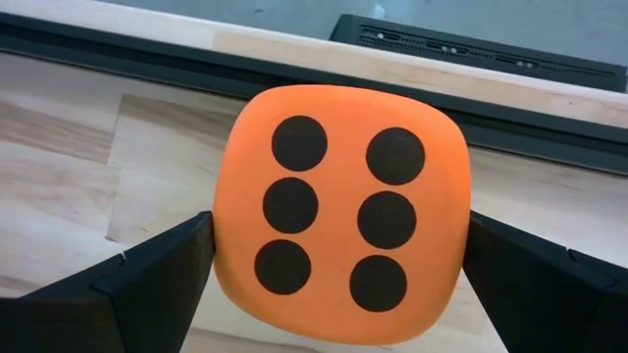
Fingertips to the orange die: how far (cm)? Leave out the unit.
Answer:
1.7
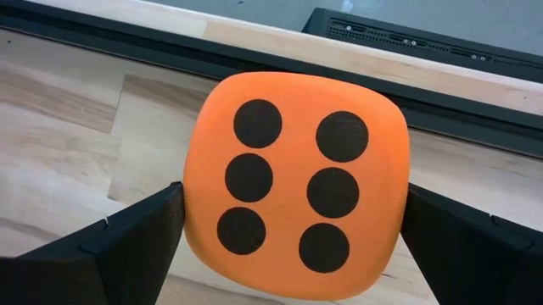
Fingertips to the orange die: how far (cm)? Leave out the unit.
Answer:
1.9
